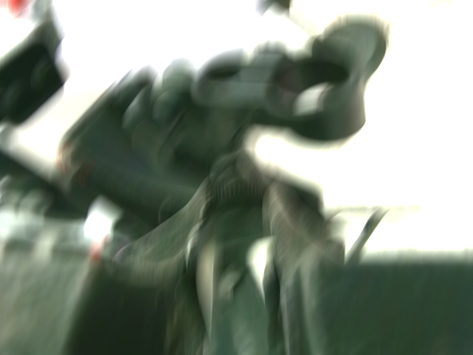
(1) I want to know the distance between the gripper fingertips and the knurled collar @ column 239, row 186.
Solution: around 1.7 cm
